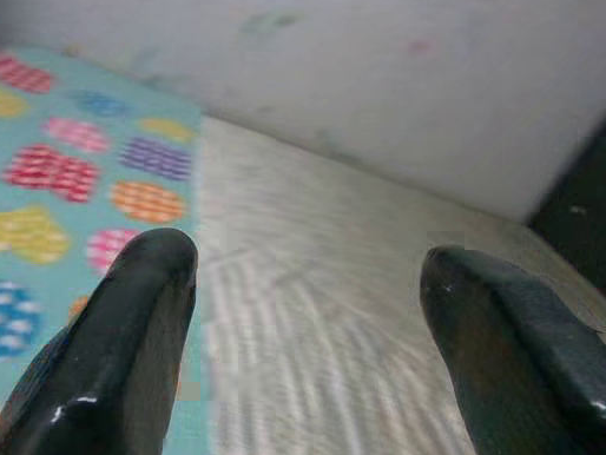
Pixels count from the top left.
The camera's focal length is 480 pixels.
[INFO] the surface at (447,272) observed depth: 4in
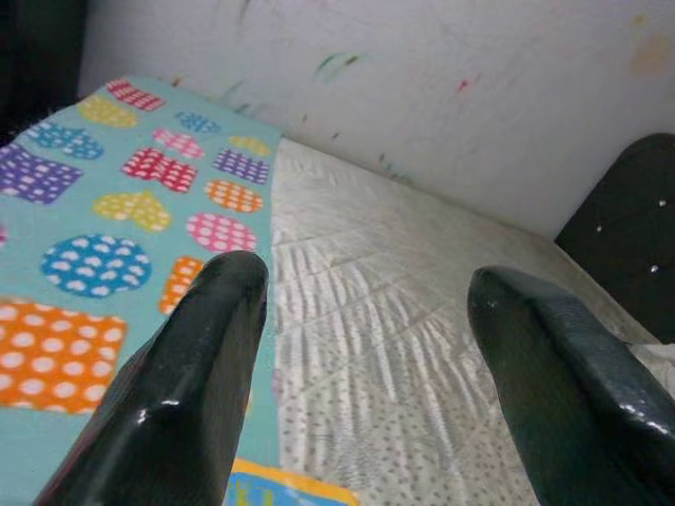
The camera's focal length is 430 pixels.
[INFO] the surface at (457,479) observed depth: 21in
